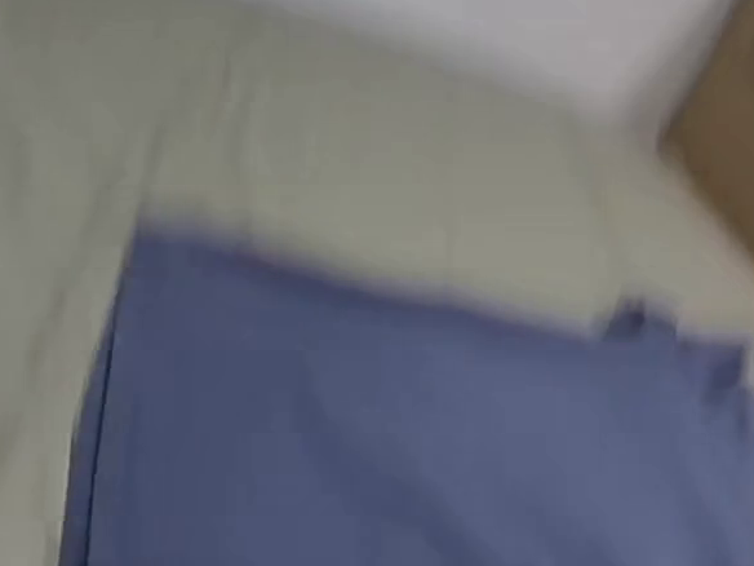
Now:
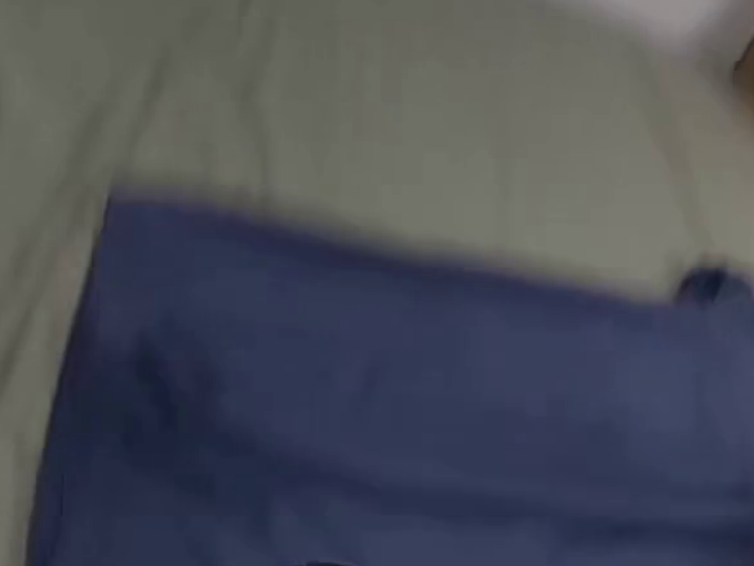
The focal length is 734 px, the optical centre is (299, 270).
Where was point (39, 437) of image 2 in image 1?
[82, 415]
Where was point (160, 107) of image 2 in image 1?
[161, 163]
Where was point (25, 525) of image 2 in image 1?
[74, 482]
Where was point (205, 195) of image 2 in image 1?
[203, 234]
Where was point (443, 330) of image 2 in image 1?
[403, 343]
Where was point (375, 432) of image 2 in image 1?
[352, 419]
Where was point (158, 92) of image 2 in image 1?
[158, 150]
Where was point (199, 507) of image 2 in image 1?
[214, 470]
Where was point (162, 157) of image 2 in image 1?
[165, 203]
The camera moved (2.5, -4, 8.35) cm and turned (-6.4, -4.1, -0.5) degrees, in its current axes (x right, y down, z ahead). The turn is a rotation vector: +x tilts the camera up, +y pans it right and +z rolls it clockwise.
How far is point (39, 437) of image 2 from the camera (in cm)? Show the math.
In image 1: (82, 415)
Lens distortion: too large to triangulate
Depth by eye ≈ 30.2 cm
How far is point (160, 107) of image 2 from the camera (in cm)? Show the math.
In image 1: (161, 163)
Lens distortion: small
With the camera's turn undone = (161, 163) rotated by (6.4, 4.1, 0.5) degrees = (214, 78)
Parallax in x = 214 − 160 = 54 px
Pixels from centre = 214 − 299 = -85 px
Depth = (focal length × move right − pixels from centre × move ahead) / parallax = (734 × 2.5 − (-85) × 8.35) / 54 = (1835 − (-709.75)) / 54 = 2544.75 / 54 = 47.1 cm
